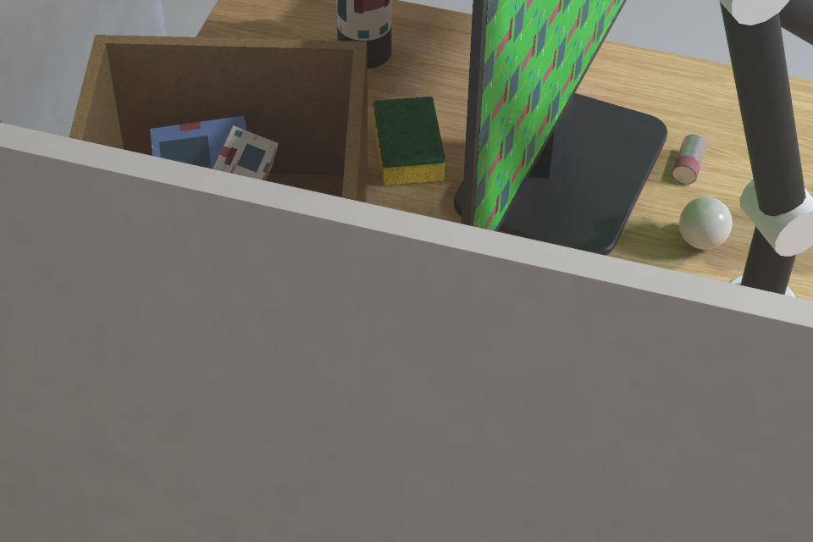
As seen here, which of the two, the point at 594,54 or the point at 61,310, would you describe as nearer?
the point at 61,310

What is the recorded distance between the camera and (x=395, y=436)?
1.070 meters

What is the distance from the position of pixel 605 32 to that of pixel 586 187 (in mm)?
158

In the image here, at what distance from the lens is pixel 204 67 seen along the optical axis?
1.497 metres

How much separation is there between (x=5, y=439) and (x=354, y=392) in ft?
1.106

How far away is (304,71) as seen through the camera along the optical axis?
1498 mm

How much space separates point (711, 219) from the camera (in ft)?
4.927

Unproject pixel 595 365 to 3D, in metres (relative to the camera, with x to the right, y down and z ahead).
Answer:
(0.116, 0.058, 0.954)

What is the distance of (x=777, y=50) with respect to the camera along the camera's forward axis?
117.4cm

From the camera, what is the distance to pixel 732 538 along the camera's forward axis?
1.042m

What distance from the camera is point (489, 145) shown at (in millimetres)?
1274

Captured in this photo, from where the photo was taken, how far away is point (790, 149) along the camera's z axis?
1269 millimetres

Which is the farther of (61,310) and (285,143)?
(285,143)

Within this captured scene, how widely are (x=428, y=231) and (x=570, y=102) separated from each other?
0.682 m

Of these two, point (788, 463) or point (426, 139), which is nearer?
point (788, 463)

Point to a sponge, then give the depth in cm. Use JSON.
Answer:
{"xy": [408, 141], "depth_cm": 159.4}

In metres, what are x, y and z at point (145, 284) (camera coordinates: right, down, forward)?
(-0.173, 0.009, 1.028)

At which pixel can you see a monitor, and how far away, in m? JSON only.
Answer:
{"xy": [534, 108], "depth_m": 1.385}

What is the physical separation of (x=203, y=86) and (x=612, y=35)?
5.405 ft
